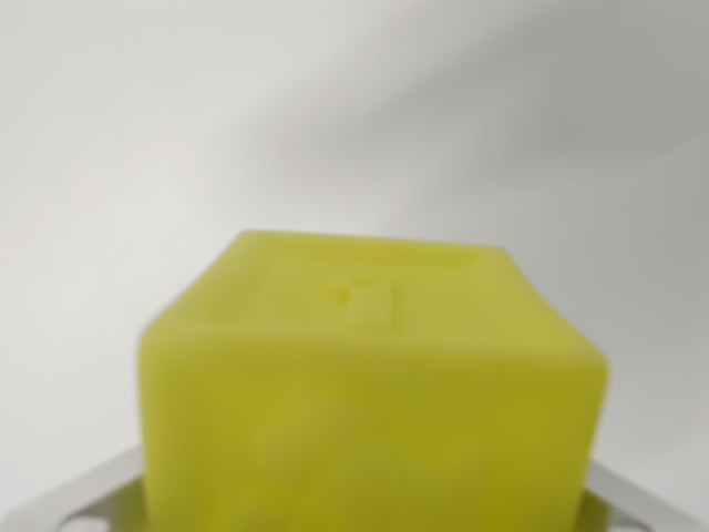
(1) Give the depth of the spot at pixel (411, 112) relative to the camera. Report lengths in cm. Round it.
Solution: 24
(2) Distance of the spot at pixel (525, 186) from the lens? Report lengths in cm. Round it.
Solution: 25
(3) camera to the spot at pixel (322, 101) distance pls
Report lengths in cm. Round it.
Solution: 24
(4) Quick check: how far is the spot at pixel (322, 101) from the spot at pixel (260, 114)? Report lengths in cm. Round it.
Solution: 3
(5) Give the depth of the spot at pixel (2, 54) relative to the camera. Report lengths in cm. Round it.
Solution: 23
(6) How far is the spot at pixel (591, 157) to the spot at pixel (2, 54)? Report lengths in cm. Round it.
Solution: 25
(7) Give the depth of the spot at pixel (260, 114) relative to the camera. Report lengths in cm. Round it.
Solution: 24
